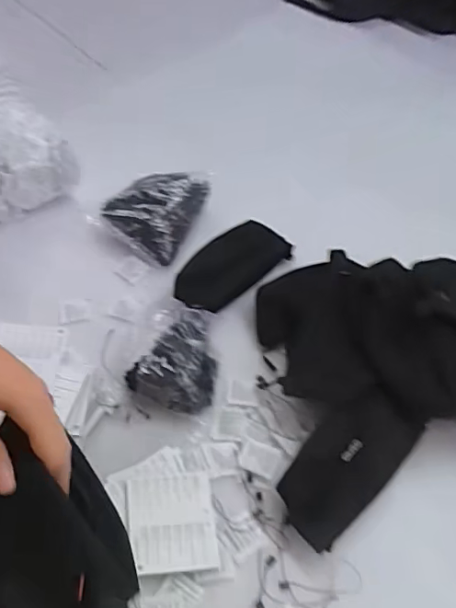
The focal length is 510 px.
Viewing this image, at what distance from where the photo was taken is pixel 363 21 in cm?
118.9

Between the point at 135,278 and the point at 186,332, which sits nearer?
the point at 186,332

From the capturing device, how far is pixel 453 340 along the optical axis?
61.1 cm

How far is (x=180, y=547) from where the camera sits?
1.702 feet

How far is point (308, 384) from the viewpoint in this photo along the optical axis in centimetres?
64.1

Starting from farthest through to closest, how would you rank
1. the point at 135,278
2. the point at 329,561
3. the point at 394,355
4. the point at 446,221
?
the point at 446,221 → the point at 135,278 → the point at 394,355 → the point at 329,561

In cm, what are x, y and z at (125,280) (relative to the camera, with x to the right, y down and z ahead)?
(-15.5, -3.5, 75.7)

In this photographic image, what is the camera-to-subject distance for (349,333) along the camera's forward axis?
2.158ft

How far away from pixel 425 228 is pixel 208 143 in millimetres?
869

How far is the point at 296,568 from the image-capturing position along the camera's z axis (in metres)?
0.533

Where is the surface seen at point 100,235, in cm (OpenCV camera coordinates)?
(-20.2, -10.8, 79.6)

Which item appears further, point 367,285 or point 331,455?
point 367,285

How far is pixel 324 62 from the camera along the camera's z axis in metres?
1.364

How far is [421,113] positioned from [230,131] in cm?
73.0

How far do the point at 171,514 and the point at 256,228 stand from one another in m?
0.422

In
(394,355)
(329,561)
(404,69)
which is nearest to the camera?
(329,561)

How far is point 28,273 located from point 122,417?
0.324 m

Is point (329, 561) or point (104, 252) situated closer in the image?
point (329, 561)

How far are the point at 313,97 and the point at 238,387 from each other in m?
1.110

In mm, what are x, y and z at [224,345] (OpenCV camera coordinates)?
(-7, 57, 695)

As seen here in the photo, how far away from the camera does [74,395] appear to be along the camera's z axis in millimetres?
568

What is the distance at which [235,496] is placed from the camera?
0.577m

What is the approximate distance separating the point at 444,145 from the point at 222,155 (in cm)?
85.9
